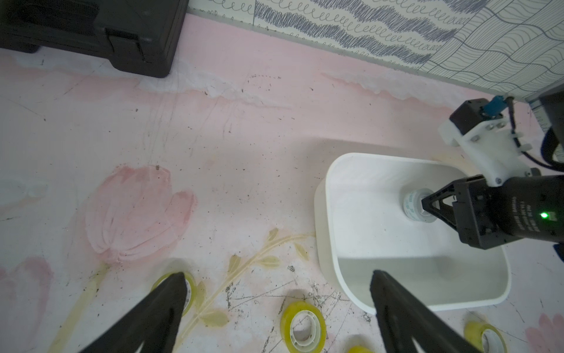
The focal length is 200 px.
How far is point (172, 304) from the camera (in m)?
0.09
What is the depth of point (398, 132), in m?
0.38
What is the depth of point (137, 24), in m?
0.24
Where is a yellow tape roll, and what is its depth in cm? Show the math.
Position in the image: (316, 318)
Opposite edges: (280, 327), (325, 327)
Size in pixels = 325 - 280 = 45 px
Actual size ~ 5.1 cm
Depth = focal length * actual size / size in pixels = 200 * 5.1 / 45 = 22.7 cm
